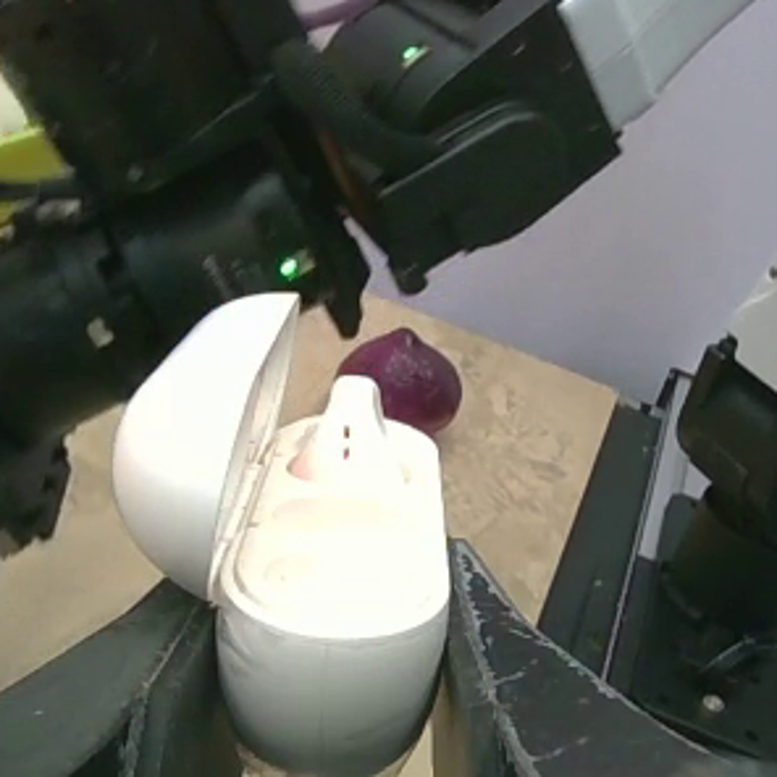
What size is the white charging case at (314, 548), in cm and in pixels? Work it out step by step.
Physical size ≈ 5.5 cm
Edge pixels: (196, 329), (416, 738)
Size in the image = √((416 − 196)² + (738 − 329)²) = 464 px
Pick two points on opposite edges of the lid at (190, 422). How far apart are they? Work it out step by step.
Physical size ≈ 1.6 cm
Edge pixels: (132, 399), (264, 452)
Size in the image = √((264 − 132)² + (452 − 399)²) = 142 px
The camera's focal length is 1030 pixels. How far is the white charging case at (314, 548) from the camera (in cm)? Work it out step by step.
Distance from the camera = focal length × physical size ÷ size in the image = 1030 × 5.5 ÷ 464 = 12.2 cm
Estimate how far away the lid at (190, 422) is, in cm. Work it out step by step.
Distance from the camera = focal length × physical size ÷ size in the image = 1030 × 1.6 ÷ 142 = 11.6 cm
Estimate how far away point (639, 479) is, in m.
0.655
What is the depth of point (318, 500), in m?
0.118
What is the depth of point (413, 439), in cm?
13.1
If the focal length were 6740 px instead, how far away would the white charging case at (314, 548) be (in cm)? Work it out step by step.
Distance from the camera = focal length × physical size ÷ size in the image = 6740 × 5.5 ÷ 464 = 79.9 cm
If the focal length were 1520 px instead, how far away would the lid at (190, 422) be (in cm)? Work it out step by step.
Distance from the camera = focal length × physical size ÷ size in the image = 1520 × 1.6 ÷ 142 = 17.1 cm
